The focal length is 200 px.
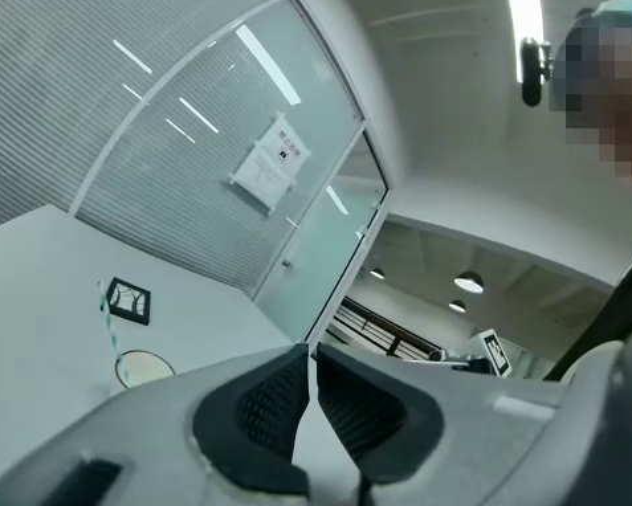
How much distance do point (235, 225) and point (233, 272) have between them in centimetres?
29.5

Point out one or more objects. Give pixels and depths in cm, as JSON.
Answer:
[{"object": "cup", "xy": [143, 367], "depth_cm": 26.4}]

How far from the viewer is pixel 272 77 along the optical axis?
0.886 metres

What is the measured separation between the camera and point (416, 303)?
20.110ft

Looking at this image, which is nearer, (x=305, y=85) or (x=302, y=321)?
(x=305, y=85)

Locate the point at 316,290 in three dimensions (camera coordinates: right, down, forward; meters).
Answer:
(0.001, 0.397, 2.070)

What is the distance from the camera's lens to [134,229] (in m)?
0.711

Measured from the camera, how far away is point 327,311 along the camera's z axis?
2124mm

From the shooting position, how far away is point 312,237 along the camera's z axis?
5.897 feet

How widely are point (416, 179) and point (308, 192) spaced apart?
178.0 cm

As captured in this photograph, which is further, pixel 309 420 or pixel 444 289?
pixel 444 289

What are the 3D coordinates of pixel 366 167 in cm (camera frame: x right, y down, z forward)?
(52.1, -88.1, 192.9)

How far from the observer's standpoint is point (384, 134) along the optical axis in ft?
5.896

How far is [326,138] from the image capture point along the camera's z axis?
1.324 m

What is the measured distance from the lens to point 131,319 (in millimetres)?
343

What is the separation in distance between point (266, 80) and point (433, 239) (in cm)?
466.5

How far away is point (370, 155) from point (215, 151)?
1544mm

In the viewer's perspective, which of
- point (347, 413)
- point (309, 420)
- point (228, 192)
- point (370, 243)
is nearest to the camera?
point (347, 413)
